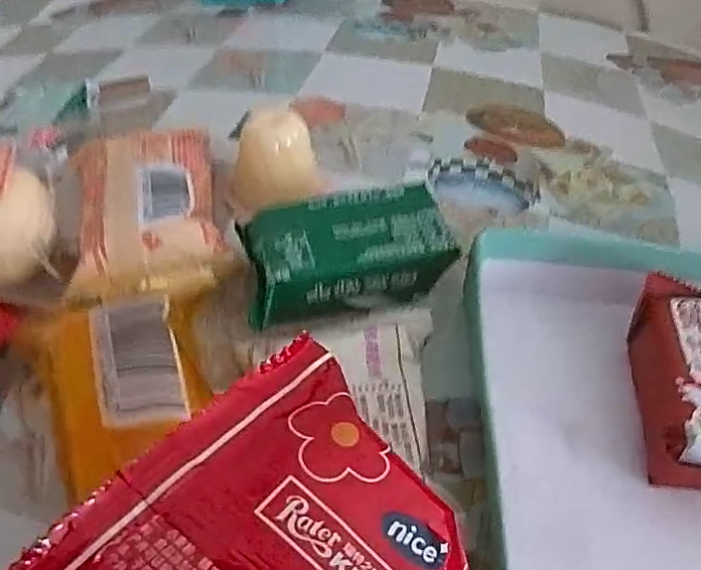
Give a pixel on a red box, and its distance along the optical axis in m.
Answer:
(696, 385), 0.176 m

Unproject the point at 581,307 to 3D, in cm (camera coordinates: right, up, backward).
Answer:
(8.9, -0.5, -22.9)

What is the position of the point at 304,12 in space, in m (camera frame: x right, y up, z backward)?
(-0.029, 0.199, -0.417)

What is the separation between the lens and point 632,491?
178mm

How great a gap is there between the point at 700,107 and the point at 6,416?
0.44 m

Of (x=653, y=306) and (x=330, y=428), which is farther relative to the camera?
(x=653, y=306)

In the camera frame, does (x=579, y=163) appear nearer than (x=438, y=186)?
No

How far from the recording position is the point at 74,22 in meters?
0.43

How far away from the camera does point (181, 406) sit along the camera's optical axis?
5.97 inches

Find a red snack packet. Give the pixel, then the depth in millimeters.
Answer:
(263, 565), 85 millimeters

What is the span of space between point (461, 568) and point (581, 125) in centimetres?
29.1

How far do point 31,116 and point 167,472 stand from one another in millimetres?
260

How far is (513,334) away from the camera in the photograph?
0.22 meters

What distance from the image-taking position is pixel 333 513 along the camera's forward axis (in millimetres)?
94

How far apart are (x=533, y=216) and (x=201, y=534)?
0.22m

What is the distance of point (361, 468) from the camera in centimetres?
10.1

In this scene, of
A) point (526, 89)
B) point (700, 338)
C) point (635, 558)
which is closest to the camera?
point (635, 558)

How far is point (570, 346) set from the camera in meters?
0.22

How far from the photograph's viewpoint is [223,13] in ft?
1.38
